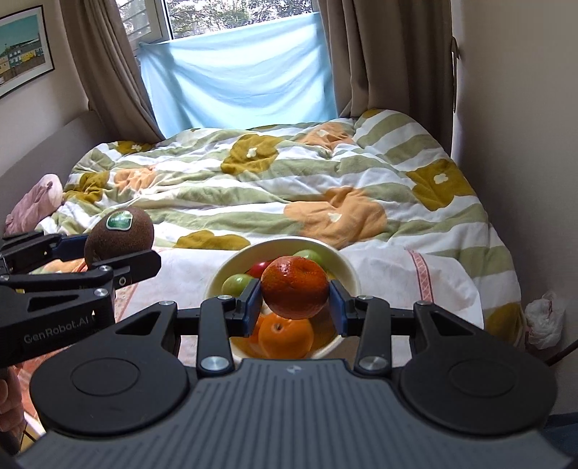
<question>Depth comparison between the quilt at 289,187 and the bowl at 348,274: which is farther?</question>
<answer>The quilt.</answer>
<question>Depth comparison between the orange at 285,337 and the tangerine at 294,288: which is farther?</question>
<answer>The orange.</answer>
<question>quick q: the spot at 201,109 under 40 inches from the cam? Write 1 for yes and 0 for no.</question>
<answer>0</answer>
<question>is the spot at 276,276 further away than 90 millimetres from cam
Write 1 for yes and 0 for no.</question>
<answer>1</answer>
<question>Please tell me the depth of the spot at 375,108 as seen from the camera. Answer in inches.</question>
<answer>42.5 inches.</answer>
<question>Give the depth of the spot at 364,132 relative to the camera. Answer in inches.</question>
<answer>42.0 inches.</answer>
